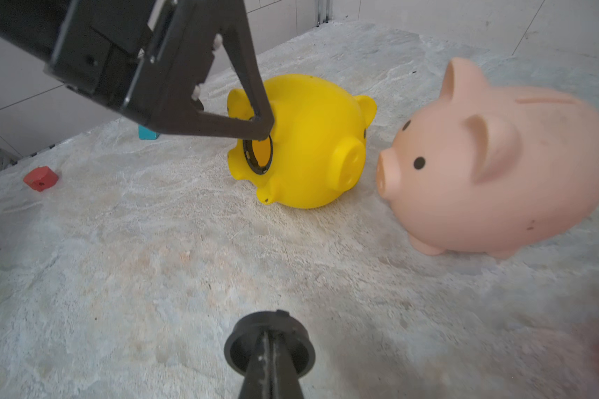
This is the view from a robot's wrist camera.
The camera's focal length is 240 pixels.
Distance from the claw tips to the yellow pig at x=311, y=143 is estimated at 12 cm.
To be aimed dead at the pink pig at x=489, y=176, I should move in my camera view up.
Relative to my fingers, the black round plug at x=238, y=344 is on my left.
The distance between the lens and the pink pig at x=489, y=176 is 12 cm.
Taken left-right from the claw, the pink pig at x=489, y=176 is located 11 cm to the right.
The camera's distance to the black round plug at x=238, y=344 comes out to 9 cm.
